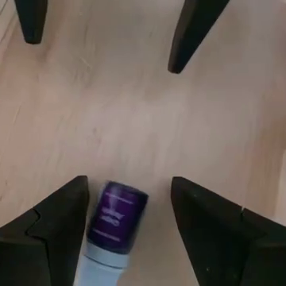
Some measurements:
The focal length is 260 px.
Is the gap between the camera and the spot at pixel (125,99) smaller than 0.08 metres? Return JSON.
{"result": false}

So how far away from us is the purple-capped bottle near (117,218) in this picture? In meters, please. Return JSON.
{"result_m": 0.089}

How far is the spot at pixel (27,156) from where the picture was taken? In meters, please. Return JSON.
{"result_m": 0.096}

